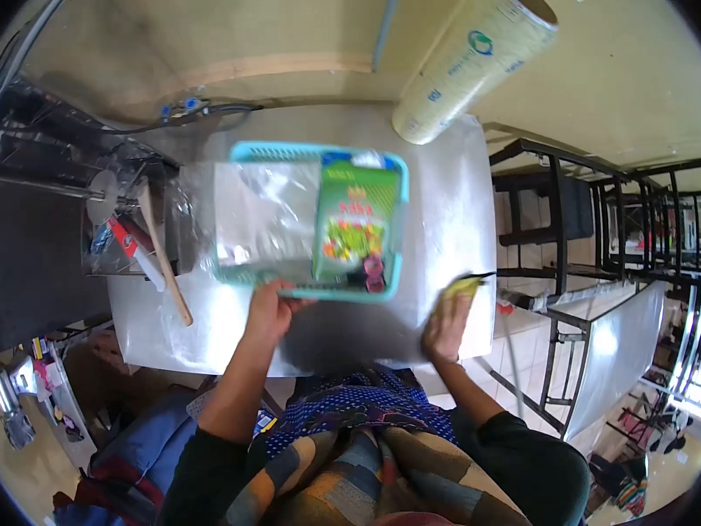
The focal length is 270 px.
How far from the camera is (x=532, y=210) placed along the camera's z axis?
1.335 metres

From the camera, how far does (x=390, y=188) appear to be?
39.8 cm

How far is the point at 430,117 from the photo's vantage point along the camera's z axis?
0.402m

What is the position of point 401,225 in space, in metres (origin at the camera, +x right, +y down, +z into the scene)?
(0.105, -0.076, 0.538)

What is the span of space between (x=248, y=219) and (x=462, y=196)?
17.59 inches

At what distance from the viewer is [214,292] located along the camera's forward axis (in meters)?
0.534

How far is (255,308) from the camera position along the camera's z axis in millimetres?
371

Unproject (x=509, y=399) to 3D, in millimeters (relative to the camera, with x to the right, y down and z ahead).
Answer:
(1038, 893, 1367)

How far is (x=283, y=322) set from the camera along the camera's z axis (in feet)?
1.278

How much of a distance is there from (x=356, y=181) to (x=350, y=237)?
0.087 m

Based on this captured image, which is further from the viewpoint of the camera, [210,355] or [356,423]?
[210,355]

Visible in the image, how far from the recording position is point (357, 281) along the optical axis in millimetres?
431

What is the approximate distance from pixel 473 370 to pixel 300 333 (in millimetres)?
1120

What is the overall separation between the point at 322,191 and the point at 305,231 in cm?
8.5

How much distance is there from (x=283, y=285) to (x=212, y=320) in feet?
0.850

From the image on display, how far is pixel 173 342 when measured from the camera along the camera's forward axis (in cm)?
51.1

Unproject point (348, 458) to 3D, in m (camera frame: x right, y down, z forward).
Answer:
(-0.001, 0.156, 0.173)

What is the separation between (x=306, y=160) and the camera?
1.431 feet

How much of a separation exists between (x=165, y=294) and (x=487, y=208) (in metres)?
0.767

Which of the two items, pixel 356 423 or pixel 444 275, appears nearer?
pixel 356 423
